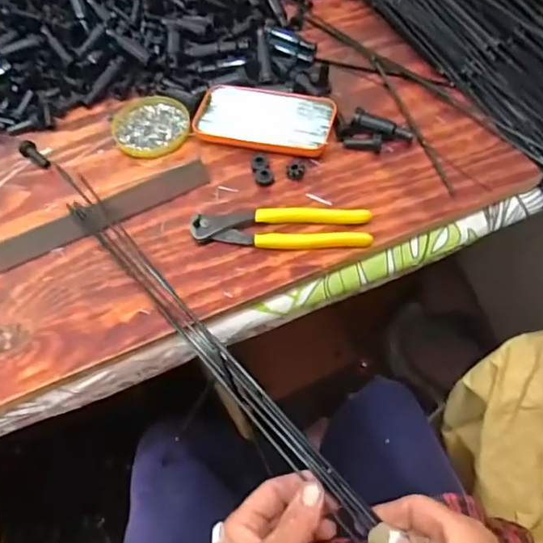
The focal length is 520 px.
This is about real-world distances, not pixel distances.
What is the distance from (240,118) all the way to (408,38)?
0.790 feet

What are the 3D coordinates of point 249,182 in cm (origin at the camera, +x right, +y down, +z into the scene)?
(-2.3, -9.1, 53.4)

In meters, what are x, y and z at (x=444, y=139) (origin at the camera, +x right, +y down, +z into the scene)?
(0.183, -0.140, 0.555)

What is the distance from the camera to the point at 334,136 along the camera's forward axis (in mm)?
552

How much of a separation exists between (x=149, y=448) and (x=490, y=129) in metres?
0.530

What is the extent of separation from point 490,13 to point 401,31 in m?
0.102

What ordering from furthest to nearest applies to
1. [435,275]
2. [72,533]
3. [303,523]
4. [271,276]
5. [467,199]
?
[435,275] > [72,533] > [467,199] > [271,276] > [303,523]

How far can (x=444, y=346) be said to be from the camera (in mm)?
1169

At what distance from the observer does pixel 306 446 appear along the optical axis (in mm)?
403

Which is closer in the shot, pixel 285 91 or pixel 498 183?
pixel 498 183

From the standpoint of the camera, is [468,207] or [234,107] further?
[234,107]

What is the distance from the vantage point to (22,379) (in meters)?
0.432

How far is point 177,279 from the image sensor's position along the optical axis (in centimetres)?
47.6

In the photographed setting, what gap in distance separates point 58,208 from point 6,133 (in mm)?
136

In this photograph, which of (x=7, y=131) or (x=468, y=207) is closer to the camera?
(x=468, y=207)

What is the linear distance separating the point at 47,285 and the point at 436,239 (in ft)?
1.227

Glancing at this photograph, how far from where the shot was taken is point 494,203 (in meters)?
0.523

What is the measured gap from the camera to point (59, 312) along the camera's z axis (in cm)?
46.5

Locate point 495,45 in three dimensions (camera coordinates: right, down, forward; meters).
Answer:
(0.255, -0.257, 0.597)

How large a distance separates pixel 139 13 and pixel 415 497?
0.635 meters

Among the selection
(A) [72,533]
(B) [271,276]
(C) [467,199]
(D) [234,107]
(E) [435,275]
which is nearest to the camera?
(B) [271,276]

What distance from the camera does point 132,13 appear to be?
2.190 ft

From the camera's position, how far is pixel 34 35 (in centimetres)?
64.0
